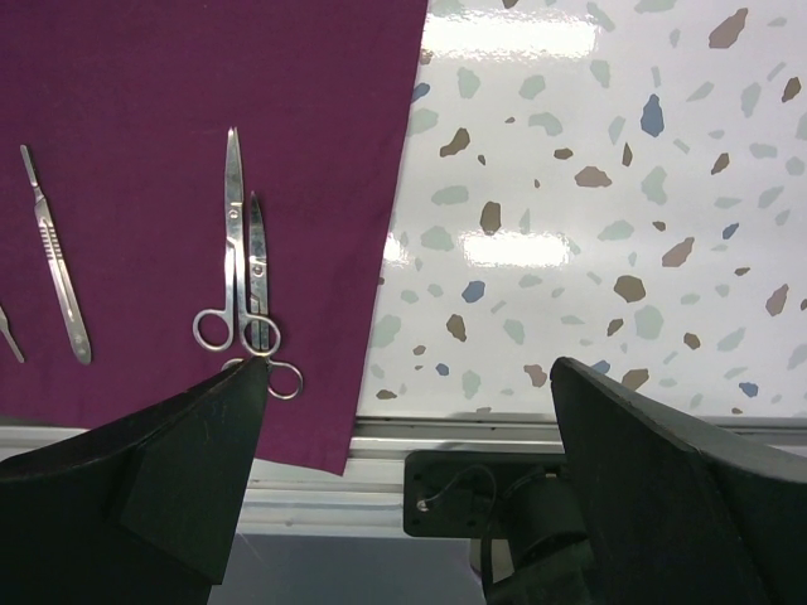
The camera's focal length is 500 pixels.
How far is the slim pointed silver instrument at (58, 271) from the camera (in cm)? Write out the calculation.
Actual size ≈ 13.5 cm
Opposite edges: (21, 147), (86, 363)
Size in pixels = √((86 − 21)² + (363 − 147)²) = 226 px
Distance = focal length × actual size / size in pixels = 500 × 13.5 / 226 = 29.9 cm
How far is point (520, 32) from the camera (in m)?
0.256
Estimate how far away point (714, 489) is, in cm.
7.0
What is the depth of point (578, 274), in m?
0.302
